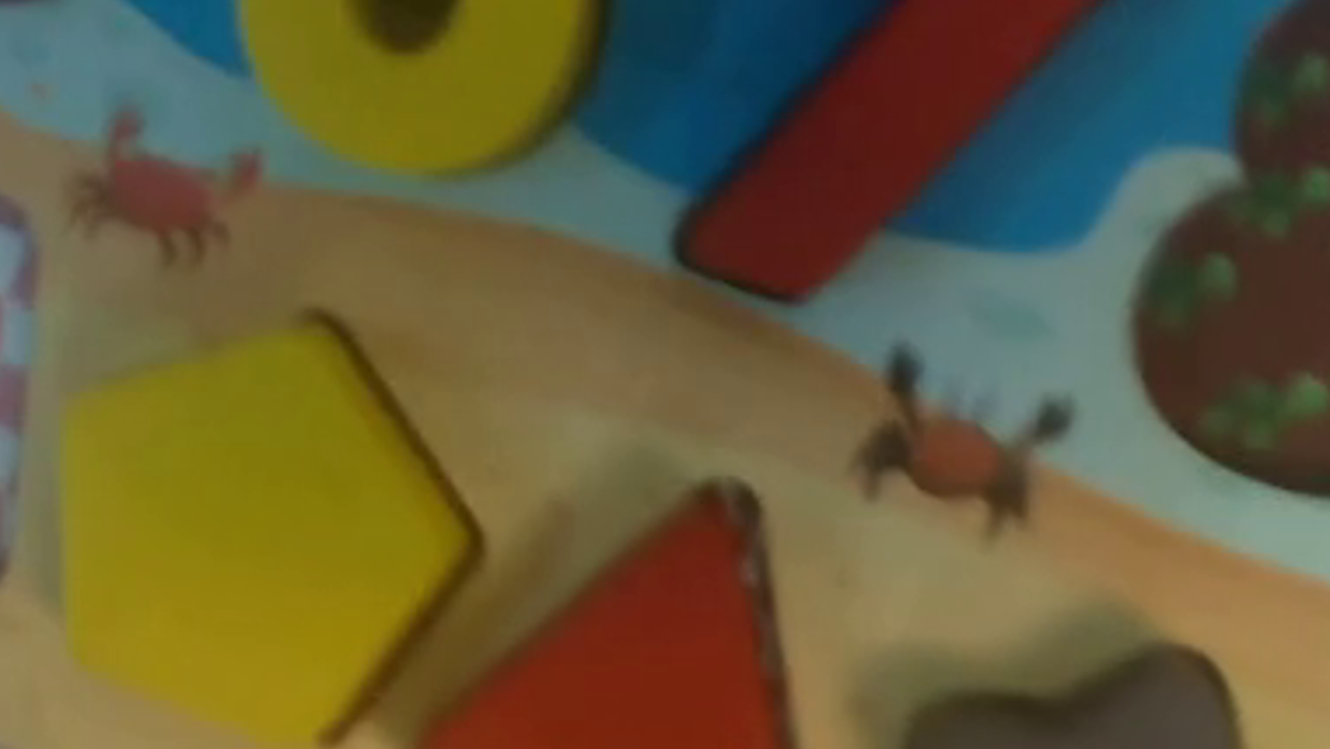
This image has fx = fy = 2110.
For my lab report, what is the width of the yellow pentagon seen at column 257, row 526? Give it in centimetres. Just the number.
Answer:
3.6
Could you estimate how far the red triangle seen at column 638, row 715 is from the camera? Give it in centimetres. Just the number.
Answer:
18.3
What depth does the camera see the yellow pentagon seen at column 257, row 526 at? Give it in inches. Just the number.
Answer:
7.3
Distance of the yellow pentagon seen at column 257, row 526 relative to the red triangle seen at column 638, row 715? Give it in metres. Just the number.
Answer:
0.037
